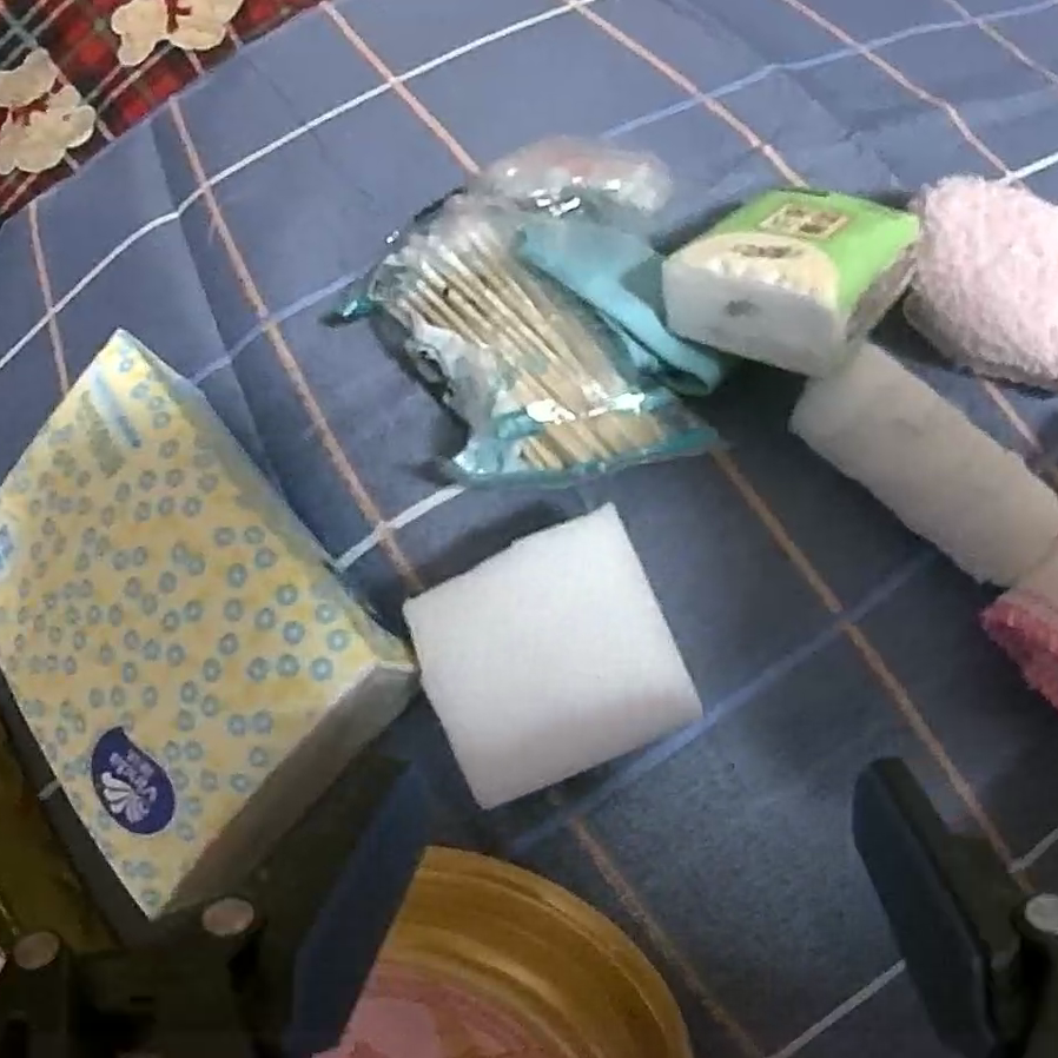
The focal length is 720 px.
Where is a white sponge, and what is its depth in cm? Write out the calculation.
Position in the image: (550, 663)
Edge pixels: (434, 708), (660, 608)
Span in pixels = sqrt((660 - 434)^2 + (708 - 608)^2) = 247 px
Physical span ≈ 5.8 cm
Distance = focal length * physical span / span in pixels = 720 * 5.8 / 247 = 16.9 cm
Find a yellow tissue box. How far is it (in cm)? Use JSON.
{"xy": [190, 663], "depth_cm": 13.7}
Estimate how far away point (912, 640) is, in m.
0.194
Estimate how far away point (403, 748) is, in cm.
18.7
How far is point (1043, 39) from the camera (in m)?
0.252
